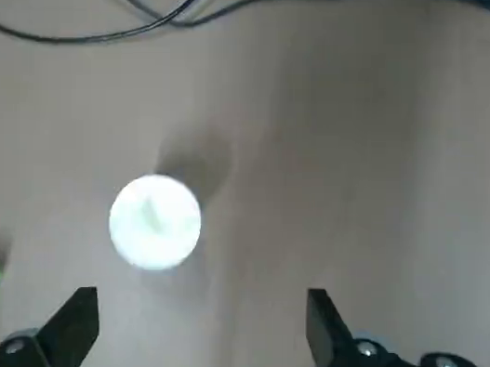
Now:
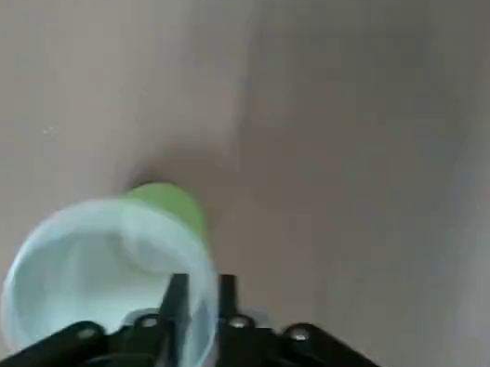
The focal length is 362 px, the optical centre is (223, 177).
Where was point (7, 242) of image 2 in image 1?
[73, 235]
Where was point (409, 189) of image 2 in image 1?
[304, 196]
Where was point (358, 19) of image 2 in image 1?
[270, 103]
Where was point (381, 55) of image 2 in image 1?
[284, 122]
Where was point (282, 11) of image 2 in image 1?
[228, 101]
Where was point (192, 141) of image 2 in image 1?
[180, 173]
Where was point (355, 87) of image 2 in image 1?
[270, 140]
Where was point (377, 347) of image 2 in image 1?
[292, 290]
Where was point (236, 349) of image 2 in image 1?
on the gripper
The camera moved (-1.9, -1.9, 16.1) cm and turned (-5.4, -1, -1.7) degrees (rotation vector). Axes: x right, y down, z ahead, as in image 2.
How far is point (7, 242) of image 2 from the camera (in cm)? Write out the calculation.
In image 1: (73, 235)
Lens distortion: small
With the camera's turn undone = (73, 235) rotated by (5.4, 1, 1.7) degrees = (81, 196)
Shift in x = 81 - 7 = 74 px
Pixels from centre = 81 - 223 = -142 px
Depth = (focal length * move right - pixels from centre * move ahead) / shift = (362 * (-1.9) - (-142) * 16.1) / 74 = (-687.8 - (-2286.2)) / 74 = 1598.4 / 74 = 21.6 cm
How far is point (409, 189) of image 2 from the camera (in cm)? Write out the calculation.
In image 1: (304, 196)
Lens distortion: small
With the camera's turn undone = (304, 196) rotated by (5.4, 1, 1.7) degrees = (311, 164)
Shift in x = 311 - 409 = -98 px
Pixels from centre = 311 - 223 = 88 px
Depth = (focal length * move right - pixels from centre * move ahead) / shift = (362 * (-1.9) - 88 * 16.1) / (-98) = (-687.8 - 1416.8) / (-98) = -2104.6 / (-98) = 21.5 cm
